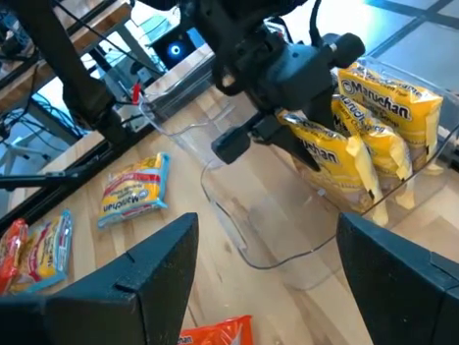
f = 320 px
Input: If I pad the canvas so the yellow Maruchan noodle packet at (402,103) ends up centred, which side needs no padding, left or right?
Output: Left.
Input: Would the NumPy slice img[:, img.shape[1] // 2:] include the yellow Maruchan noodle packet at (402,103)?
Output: Yes.
